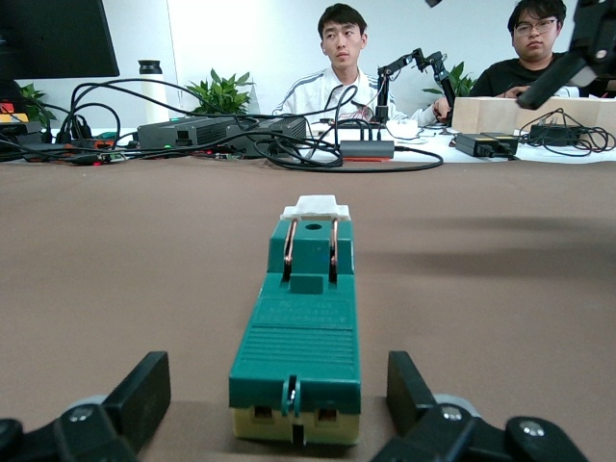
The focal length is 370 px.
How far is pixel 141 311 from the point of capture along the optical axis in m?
0.21

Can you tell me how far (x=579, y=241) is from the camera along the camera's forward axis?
293 millimetres

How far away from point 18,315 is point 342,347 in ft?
0.62

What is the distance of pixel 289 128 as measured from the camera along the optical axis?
69.0 cm

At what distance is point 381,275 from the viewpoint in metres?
0.24

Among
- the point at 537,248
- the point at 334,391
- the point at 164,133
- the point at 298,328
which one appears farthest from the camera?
the point at 164,133

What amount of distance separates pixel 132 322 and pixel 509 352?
191mm

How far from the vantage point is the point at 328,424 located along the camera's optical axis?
4.90 inches

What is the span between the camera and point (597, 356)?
0.552 ft

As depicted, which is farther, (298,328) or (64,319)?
(64,319)

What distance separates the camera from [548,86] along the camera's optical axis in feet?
1.09

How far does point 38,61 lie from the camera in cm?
75.4

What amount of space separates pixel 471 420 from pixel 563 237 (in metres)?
0.26

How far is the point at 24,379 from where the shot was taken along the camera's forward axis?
6.32 inches

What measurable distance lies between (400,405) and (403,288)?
105mm

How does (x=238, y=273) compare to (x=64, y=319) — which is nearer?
(x=64, y=319)

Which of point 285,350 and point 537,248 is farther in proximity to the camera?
point 537,248

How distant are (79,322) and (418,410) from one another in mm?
179

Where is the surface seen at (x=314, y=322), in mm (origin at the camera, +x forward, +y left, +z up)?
(147, -1, -35)

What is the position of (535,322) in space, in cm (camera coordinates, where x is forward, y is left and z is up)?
(19.3, -11.7, -4.6)

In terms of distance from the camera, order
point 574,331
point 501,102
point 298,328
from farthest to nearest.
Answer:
point 501,102
point 574,331
point 298,328

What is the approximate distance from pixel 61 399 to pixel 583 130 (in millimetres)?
952

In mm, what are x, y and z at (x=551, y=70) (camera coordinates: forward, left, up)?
(335, -218, 149)
